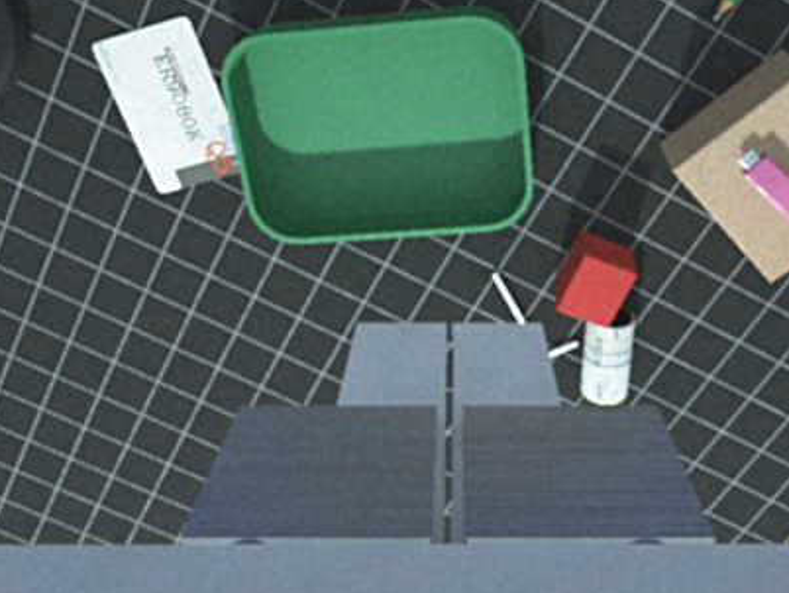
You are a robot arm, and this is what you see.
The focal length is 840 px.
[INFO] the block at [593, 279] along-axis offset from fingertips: 28 centimetres.
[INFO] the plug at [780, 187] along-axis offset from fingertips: 26 centimetres.
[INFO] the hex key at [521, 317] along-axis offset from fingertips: 32 centimetres.
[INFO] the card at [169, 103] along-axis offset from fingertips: 31 centimetres.
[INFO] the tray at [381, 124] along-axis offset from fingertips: 31 centimetres.
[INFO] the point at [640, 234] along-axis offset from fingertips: 31 centimetres.
